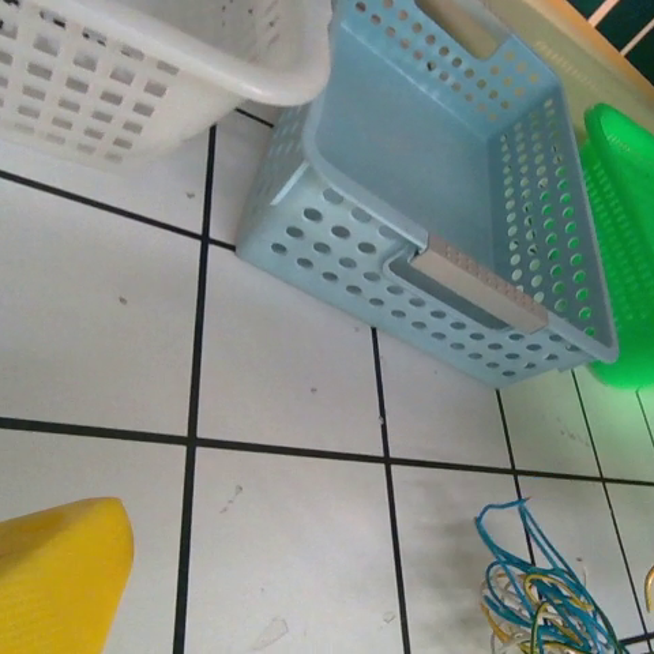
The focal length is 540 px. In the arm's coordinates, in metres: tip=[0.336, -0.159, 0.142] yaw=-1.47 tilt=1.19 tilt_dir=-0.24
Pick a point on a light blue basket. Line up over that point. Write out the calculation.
Light blue basket: pixel (418, 198)
Spot straight below the gripper: (141, 607)
Gap right in the image ≈ 0.123 m
Gap up in the image ≈ 0.273 m
Image right, in the arm's axes = (cos(yaw), sin(yaw)) = (cos(-1.47), sin(-1.47)) = (0.101, -0.995)
Image up, in the arm's axes = (-sin(yaw), cos(yaw)) = (0.995, 0.101)
Move = gap right * image right + gap up * image up = 0.123 * (0.101, -0.995) + 0.273 * (0.995, 0.101) = (0.284, -0.095) m
Goal = tip + move = (0.336, -0.159) + (0.284, -0.095) = (0.620, -0.254) m
Length of the move = sqrt(0.284^2 + (-0.095)^2) = 0.299 m
Lined up before the move (within 0.02 m)? 0.299 >= 0.02, so no
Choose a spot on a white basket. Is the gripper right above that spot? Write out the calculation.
White basket: pixel (97, 82)
Spot straight below the gripper: (141, 607)
Gap right in the image ≈ -0.073 m
Gap up in the image ≈ 0.139 m
Image right, in the arm's axes = (cos(yaw), sin(yaw)) = (cos(-1.47), sin(-1.47)) = (0.101, -0.995)
Image up, in the arm's axes = (-sin(yaw), cos(yaw)) = (0.995, 0.101)
Move = gap right * image right + gap up * image up = -0.073 * (0.101, -0.995) + 0.139 * (0.995, 0.101) = (0.131, 0.087) m
Goal = tip + move = (0.336, -0.159) + (0.131, 0.087) = (0.467, -0.072) m
Length of the move = sqrt(0.131^2 + 0.087^2) = 0.157 m
Lined up (within 0.02 m)? 0.157 >= 0.02, so no
